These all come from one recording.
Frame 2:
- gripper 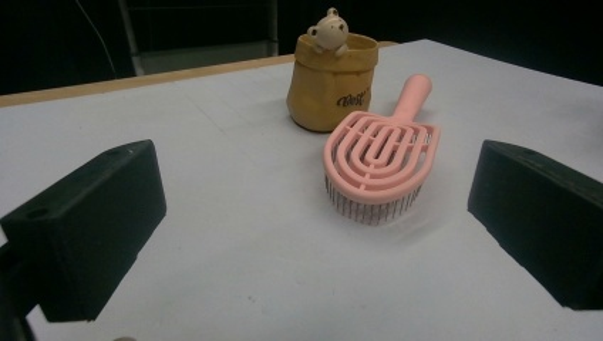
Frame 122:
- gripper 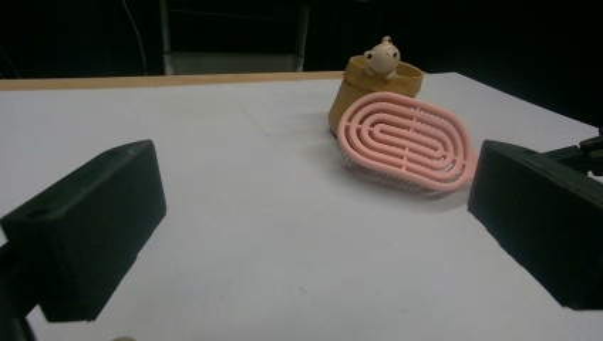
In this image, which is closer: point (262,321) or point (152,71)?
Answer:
point (262,321)
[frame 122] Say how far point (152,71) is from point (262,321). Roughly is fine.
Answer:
Just about 1.66 m.
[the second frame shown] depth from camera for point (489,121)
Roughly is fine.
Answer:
I'd say 0.45 m.
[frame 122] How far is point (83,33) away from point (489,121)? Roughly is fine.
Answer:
Close to 1.56 m.
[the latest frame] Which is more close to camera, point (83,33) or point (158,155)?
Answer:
That's point (158,155).
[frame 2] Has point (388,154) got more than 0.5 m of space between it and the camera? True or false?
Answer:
false
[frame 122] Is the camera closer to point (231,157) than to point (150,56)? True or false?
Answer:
true
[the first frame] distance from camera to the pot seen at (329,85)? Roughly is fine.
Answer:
About 0.27 m from the camera.
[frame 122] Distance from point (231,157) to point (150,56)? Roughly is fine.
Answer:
It's about 1.49 m.
